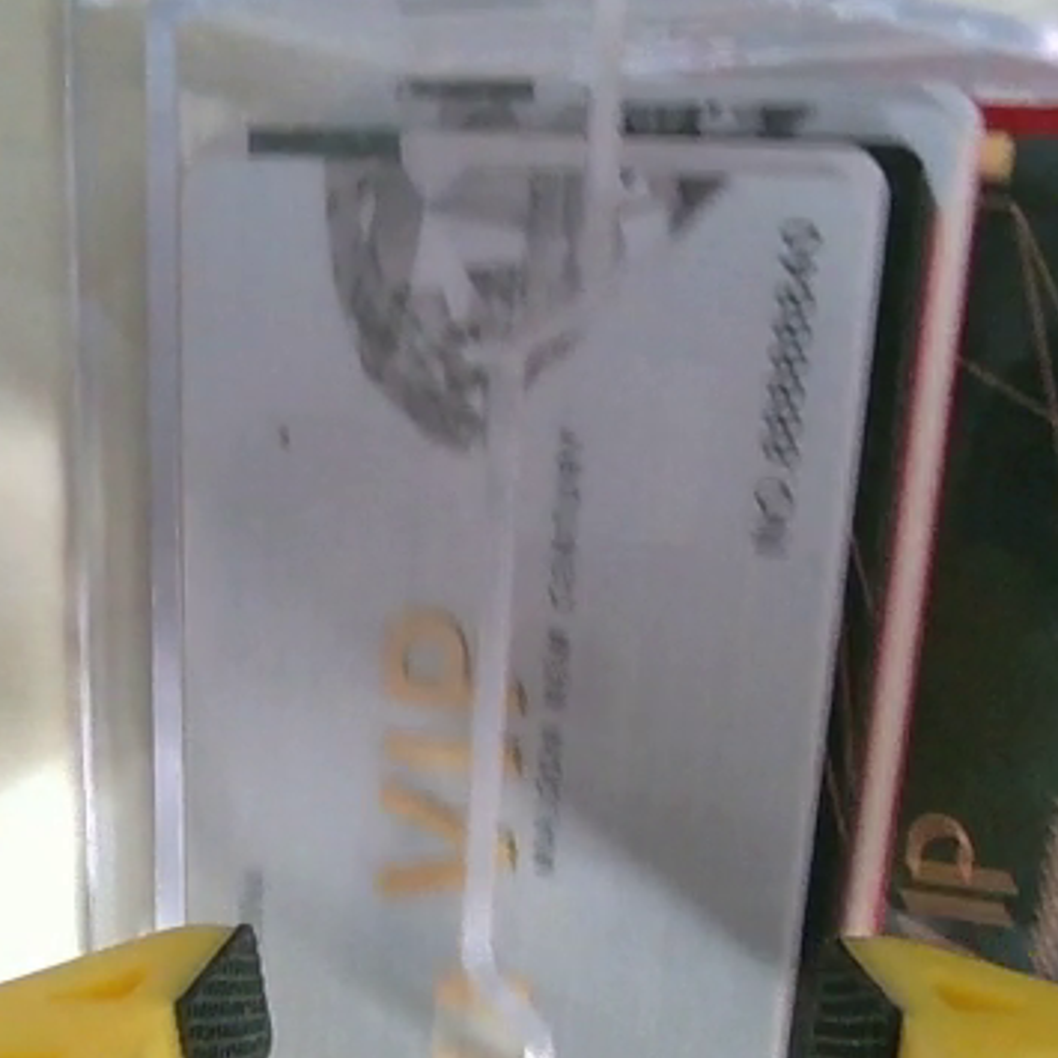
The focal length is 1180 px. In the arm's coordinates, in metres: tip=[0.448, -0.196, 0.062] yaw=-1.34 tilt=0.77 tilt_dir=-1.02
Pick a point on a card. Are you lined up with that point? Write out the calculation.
Card: pixel (356, 266)
Going straight down, the gripper lands at: (455, 934)
Gap right in the image: about -0.002 m
Gap up in the image: about 0.056 m
Image right, in the arm's axes = (cos(yaw), sin(yaw)) = (cos(-1.34), sin(-1.34)) = (0.229, -0.973)
Image up, in the arm's axes = (-sin(yaw), cos(yaw)) = (0.973, 0.229)
Move = gap right * image right + gap up * image up = -0.002 * (0.229, -0.973) + 0.056 * (0.973, 0.229) = (0.054, 0.015) m
Target = tip + move = (0.448, -0.196) + (0.054, 0.015) = (0.502, -0.181) m
Length of the move = sqrt(0.054^2 + 0.015^2) = 0.056 m
Lined up (within 0.02 m)? 0.056 >= 0.02, so no
